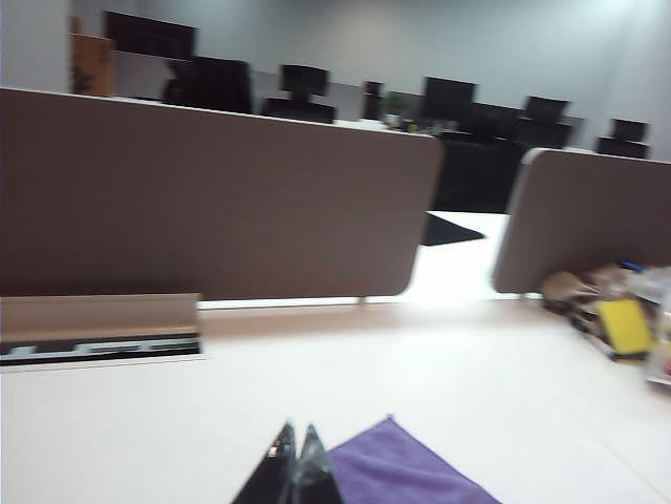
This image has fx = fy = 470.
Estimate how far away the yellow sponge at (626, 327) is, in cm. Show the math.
Physical span ~ 10.5 cm
Edge pixels: (616, 300), (636, 353)
Apparent span = sqrt((636 - 616)**2 + (353 - 300)**2) = 57 px
Depth = focal length * physical span / apparent span = 470 * 10.5 / 57 = 86.6 cm
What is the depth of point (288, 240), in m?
0.838
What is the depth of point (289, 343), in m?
0.787
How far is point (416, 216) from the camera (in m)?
0.906
